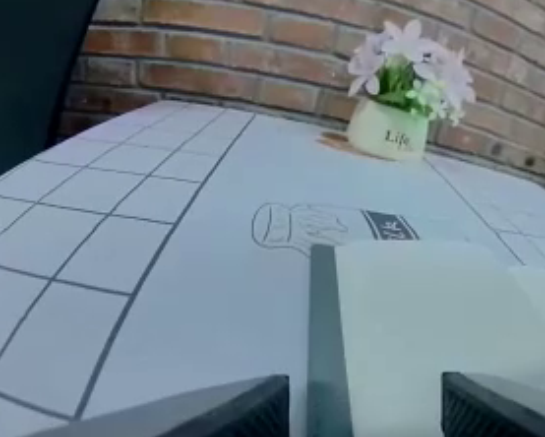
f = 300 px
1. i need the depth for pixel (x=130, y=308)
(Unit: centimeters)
15.0
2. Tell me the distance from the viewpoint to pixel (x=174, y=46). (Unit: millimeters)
536
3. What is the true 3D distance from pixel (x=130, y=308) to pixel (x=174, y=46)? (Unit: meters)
0.545
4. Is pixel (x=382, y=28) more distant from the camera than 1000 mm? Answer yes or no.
No.
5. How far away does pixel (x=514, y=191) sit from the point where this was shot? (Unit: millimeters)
395
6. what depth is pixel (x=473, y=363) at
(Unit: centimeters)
12.1
